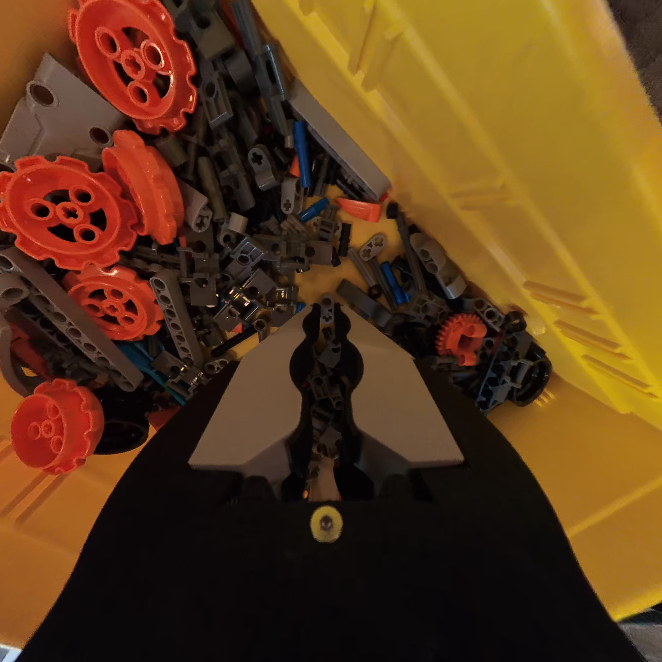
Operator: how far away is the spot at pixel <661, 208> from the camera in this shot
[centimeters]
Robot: I'd say 4.9cm.
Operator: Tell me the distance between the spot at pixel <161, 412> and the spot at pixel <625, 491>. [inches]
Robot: Around 8.9in, point to point.
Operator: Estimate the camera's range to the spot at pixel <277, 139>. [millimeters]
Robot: 118mm from the camera.
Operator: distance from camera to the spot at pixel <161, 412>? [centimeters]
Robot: Maybe 15.5cm.
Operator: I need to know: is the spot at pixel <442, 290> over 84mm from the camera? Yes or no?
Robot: yes
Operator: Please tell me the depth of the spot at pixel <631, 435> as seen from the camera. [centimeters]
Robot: 12.7cm.
